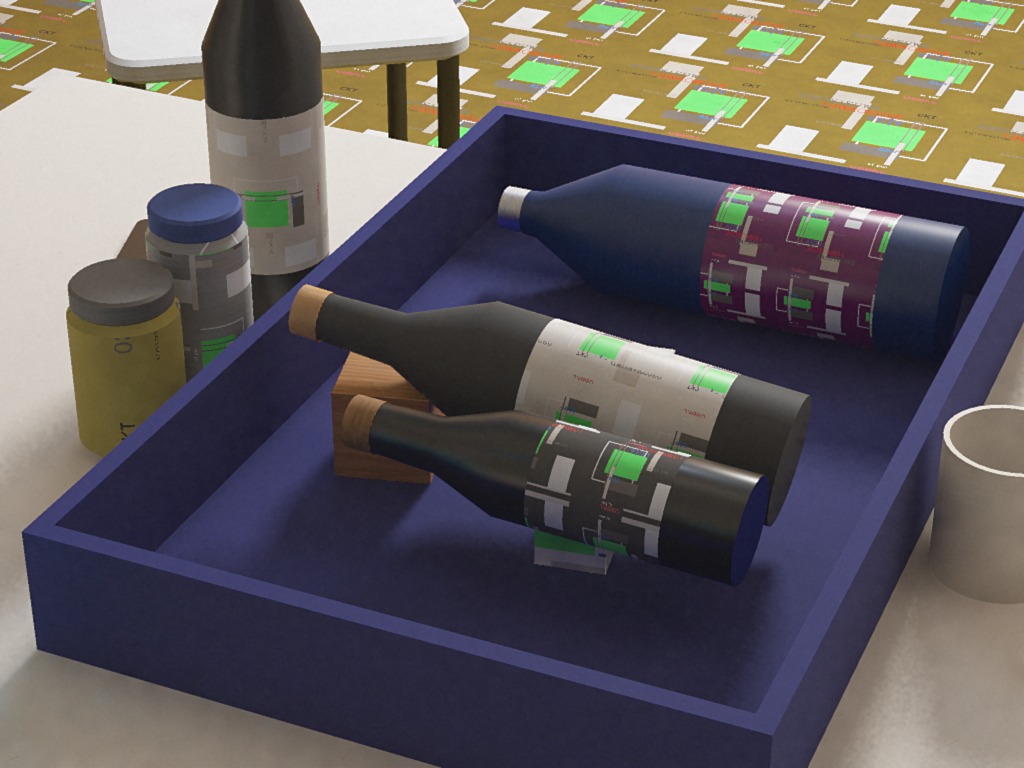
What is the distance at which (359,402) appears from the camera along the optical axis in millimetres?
1205

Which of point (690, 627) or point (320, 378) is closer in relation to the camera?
point (690, 627)

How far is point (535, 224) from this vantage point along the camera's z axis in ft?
4.884

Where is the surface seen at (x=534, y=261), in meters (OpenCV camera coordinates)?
(0.016, -0.086, 1.540)

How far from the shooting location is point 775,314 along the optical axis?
55.87 inches

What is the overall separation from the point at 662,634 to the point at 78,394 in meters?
0.385

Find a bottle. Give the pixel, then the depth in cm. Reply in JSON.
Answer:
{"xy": [571, 379], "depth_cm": 120.9}

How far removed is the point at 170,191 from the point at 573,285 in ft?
1.016

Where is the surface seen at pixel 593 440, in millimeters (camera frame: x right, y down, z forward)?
(43, 30, 1155)

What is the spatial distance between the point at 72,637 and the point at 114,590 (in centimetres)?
4.9

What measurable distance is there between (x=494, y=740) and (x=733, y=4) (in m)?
3.135

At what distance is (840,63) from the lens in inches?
149.44

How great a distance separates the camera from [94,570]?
111.3cm

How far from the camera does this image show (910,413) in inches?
53.75

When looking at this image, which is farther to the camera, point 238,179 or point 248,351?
point 238,179

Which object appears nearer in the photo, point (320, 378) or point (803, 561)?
point (803, 561)

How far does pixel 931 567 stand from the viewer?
48.22 inches

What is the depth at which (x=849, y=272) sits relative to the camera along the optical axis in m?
1.386
